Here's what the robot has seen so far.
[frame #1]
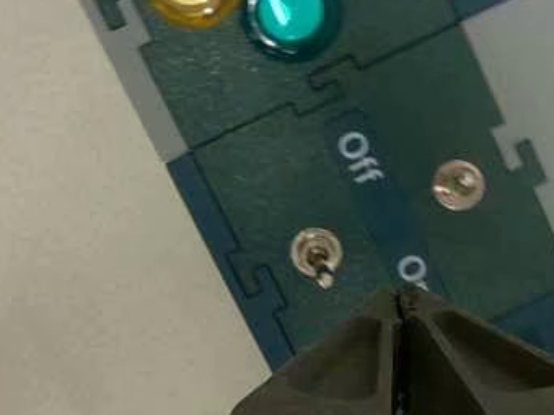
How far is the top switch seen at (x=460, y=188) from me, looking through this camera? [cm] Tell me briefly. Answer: Maybe 23.5 cm.
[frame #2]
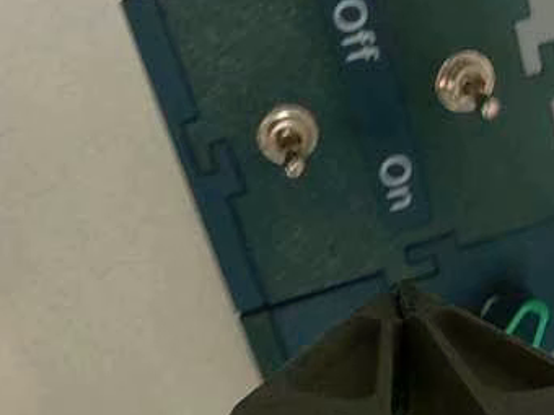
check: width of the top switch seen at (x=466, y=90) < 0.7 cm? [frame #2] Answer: no
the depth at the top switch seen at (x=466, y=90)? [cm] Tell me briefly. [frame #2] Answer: Approximately 20.0 cm.
